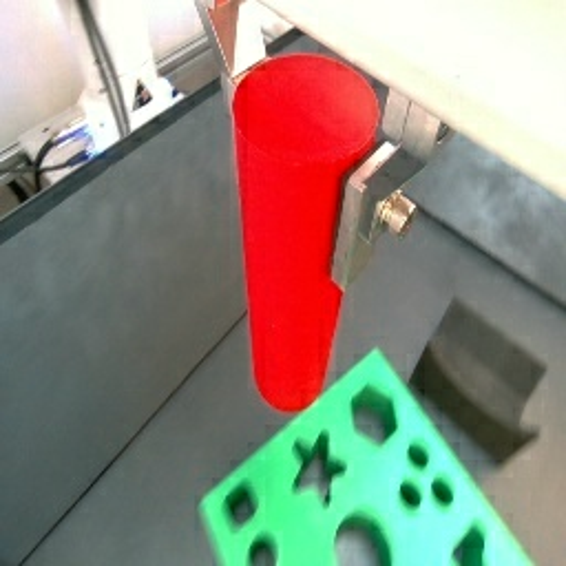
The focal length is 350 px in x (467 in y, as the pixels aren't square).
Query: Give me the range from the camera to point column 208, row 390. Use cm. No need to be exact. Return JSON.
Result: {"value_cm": 44}
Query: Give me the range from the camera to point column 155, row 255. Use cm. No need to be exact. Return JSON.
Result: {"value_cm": 42}
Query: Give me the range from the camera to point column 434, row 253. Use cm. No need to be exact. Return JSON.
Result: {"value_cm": 54}
